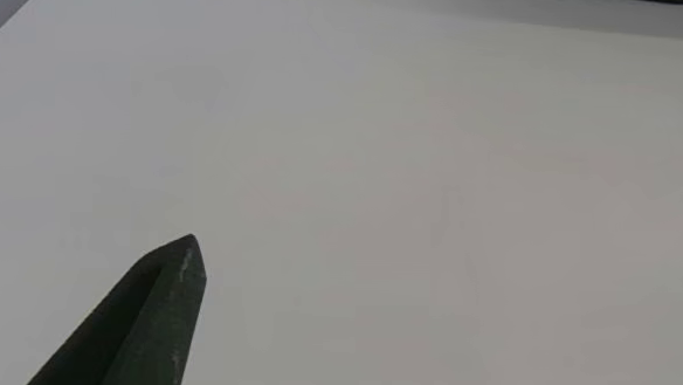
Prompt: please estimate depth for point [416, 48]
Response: about 38.9 cm

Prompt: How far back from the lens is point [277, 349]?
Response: about 23.1 cm

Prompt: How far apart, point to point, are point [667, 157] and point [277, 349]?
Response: about 19.1 cm

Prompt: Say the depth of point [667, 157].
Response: about 31.5 cm

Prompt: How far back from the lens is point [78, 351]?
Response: about 9.3 cm

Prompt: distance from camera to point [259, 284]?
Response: about 25.4 cm

